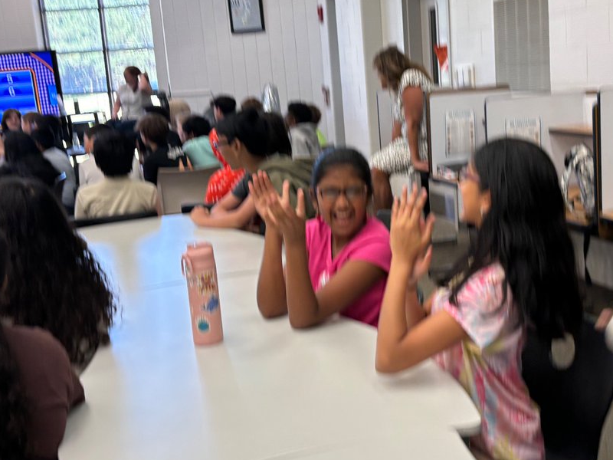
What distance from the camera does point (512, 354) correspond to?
154 cm

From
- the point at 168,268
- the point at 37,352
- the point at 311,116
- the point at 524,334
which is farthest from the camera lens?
the point at 311,116

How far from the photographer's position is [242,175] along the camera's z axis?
3486 mm

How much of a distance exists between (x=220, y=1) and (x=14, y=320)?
28.3 ft

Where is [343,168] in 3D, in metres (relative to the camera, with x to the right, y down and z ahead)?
(0.10, -0.16, 2.04)

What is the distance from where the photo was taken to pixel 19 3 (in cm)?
1033

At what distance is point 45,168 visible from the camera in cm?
421

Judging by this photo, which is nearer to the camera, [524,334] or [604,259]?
[524,334]

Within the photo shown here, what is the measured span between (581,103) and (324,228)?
230 cm

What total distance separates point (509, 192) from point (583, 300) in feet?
0.92

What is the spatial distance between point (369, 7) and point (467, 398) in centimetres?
670

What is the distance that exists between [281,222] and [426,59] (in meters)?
5.63

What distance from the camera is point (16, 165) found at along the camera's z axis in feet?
13.0

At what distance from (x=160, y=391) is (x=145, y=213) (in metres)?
2.19

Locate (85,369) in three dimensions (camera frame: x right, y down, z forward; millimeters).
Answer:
(-474, 300, 1688)

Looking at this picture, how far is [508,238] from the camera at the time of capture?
4.95ft

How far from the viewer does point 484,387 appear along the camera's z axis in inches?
60.9

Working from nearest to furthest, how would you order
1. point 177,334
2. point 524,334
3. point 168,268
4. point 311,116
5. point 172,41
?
point 524,334 → point 177,334 → point 168,268 → point 311,116 → point 172,41

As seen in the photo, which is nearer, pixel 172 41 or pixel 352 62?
pixel 352 62

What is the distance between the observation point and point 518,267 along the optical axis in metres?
1.49

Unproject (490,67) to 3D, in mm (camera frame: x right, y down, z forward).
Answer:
(1314, -1159, 5693)

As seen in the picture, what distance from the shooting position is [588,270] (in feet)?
14.1
